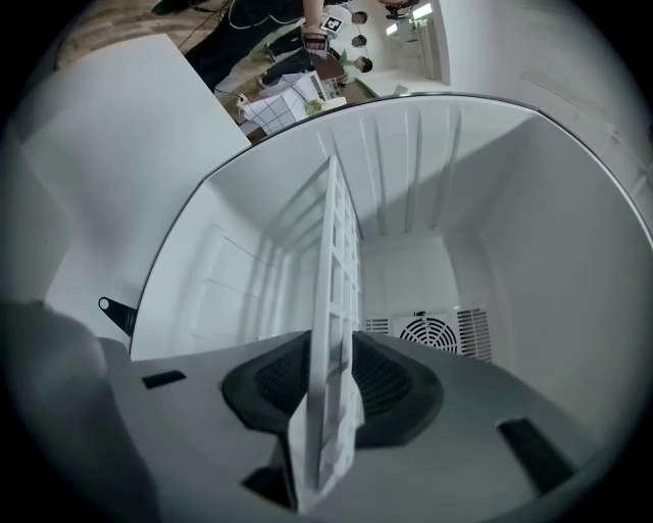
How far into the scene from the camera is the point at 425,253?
22.9 cm

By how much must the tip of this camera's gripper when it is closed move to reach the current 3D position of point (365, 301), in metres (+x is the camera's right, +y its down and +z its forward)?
(0.063, 0.014, 0.124)

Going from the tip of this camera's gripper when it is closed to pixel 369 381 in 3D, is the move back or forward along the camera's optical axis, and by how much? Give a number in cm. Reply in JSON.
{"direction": "back", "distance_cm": 3.0}

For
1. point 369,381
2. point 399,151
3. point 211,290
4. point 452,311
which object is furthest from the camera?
point 452,311

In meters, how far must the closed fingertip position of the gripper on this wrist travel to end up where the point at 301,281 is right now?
0.170

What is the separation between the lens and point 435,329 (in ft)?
0.584

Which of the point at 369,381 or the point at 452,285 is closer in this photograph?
the point at 369,381

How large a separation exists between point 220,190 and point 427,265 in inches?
12.53

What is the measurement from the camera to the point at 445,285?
0.651 feet

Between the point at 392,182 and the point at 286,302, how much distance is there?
0.242 metres

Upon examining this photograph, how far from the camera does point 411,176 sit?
0.488 ft

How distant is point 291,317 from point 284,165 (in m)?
0.222

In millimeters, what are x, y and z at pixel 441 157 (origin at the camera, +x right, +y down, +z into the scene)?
(116, -105, 123)

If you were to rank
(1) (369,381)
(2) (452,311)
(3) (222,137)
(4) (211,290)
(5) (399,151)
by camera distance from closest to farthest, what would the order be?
(1) (369,381) < (5) (399,151) < (4) (211,290) < (2) (452,311) < (3) (222,137)

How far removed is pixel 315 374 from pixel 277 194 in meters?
0.186

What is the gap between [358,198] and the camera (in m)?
0.182

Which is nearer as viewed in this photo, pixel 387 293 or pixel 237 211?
pixel 237 211

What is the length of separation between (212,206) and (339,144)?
172 mm

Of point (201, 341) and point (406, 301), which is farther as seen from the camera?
point (406, 301)

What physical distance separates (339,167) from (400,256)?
17.2cm

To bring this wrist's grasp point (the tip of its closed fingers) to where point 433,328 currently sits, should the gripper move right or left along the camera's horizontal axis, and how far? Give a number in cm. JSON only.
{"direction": "right", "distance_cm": 15.1}

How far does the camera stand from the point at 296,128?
0.379 ft

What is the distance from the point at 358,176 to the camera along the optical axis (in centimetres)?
15.5

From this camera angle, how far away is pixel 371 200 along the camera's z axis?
184 mm

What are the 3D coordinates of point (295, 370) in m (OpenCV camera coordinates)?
(-0.019, 0.063, 0.075)

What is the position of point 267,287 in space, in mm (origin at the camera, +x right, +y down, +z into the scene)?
(-102, 48, 243)

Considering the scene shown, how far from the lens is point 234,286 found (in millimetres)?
187
